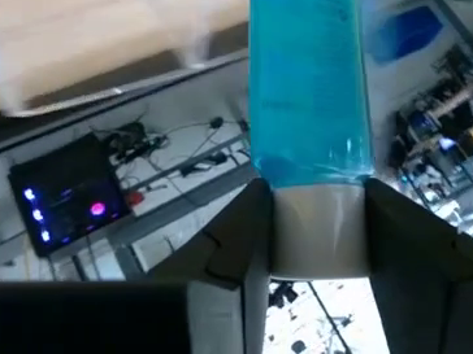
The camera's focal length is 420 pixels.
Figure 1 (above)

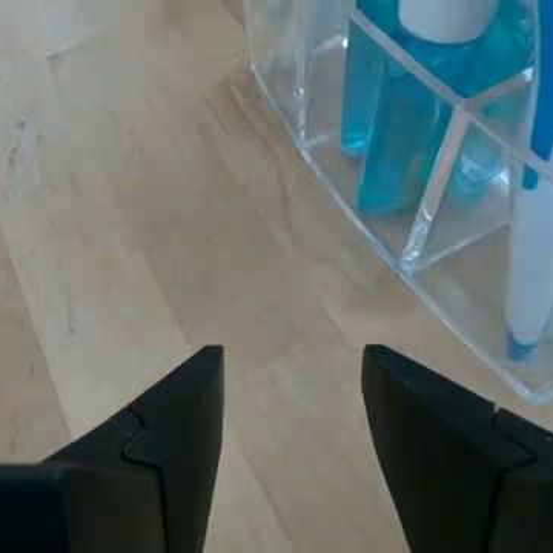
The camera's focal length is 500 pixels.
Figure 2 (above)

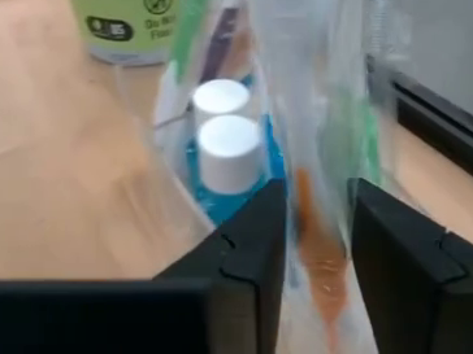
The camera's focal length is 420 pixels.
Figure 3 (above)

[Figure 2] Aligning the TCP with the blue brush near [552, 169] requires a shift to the right.
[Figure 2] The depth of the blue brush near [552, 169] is 4.2 inches.
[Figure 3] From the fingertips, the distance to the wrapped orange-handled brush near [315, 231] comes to 0.5 inches.
